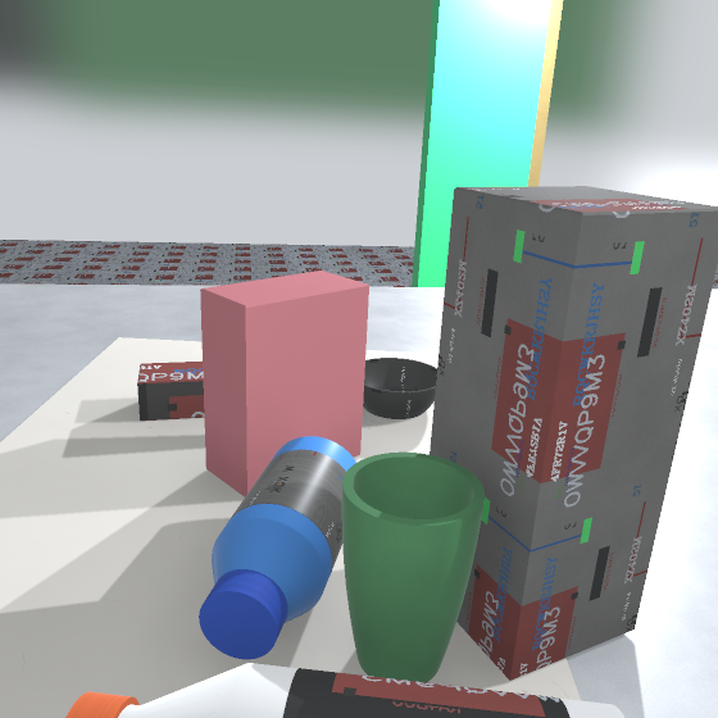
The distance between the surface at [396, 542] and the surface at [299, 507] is 2.7 inches.
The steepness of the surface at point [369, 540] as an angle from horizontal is 88°.
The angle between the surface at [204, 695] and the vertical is 63°.
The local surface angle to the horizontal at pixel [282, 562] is 44°.
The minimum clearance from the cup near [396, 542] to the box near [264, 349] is 4.2 inches.
